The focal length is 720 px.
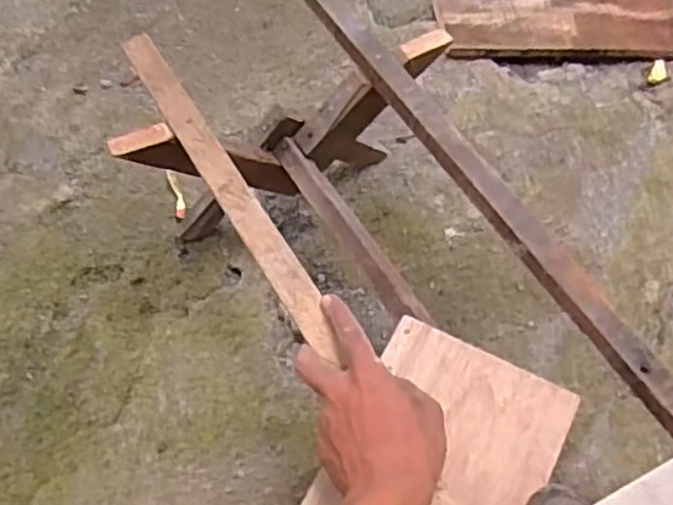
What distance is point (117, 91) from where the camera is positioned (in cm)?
91.4

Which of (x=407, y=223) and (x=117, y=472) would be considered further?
(x=407, y=223)

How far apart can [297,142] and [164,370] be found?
26.8 centimetres

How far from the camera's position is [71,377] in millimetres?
717

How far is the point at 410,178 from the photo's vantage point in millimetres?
870

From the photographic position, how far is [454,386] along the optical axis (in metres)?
0.57

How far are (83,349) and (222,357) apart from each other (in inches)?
5.77

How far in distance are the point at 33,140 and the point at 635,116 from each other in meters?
0.74

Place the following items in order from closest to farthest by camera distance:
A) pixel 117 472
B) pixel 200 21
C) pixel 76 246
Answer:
pixel 117 472 < pixel 76 246 < pixel 200 21

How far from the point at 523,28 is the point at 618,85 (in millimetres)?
142

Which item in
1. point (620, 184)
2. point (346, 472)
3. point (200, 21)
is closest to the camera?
point (346, 472)

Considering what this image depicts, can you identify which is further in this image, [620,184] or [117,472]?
[620,184]

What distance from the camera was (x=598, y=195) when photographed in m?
0.87

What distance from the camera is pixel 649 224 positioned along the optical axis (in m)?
0.85

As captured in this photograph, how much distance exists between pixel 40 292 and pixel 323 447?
1.377ft

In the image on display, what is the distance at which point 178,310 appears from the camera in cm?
75.9

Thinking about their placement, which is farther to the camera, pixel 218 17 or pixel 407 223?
pixel 218 17

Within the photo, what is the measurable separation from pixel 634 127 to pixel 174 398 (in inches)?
25.21

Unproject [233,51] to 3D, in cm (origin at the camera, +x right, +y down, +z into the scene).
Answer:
(-13.8, -26.6, 96.3)

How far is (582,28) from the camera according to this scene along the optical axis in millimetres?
990

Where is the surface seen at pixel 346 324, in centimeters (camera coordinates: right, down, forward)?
(0.7, 5.2, 52.8)

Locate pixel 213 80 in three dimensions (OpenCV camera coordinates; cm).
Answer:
(-15.9, -22.1, 93.0)

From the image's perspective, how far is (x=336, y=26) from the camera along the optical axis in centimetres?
72.2
